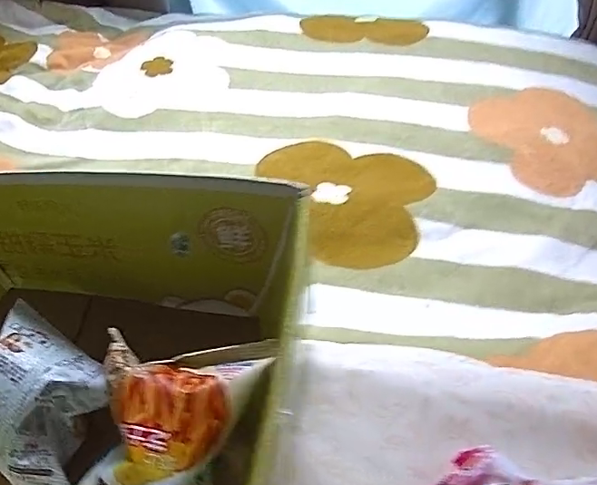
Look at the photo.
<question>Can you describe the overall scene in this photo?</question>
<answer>An open box holding a few crumpled packets stands in front of a bed-like surface. The surface is covered with striped fabric decorated with large flowers, and a paler cloth lies in the foreground.</answer>
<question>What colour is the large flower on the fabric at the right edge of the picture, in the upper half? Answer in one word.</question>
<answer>Orange</answer>
<question>Who's farther from the camera here, the spot at (249,199) or the striped floral blanket at (502,222)?</question>
<answer>striped floral blanket at (502,222)</answer>
<question>Is the pale printed bag at (21,412) further back in the scene than the spot at (433,28)? (Y/N)</question>
<answer>N</answer>
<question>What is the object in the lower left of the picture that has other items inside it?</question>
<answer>It is an open cardboard box.</answer>
<question>So is the spot at (312,187) further from the camera than 360 mm, would you say? (Y/N)</question>
<answer>Y</answer>
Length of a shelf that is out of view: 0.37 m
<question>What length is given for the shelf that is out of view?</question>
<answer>0.37 m</answer>
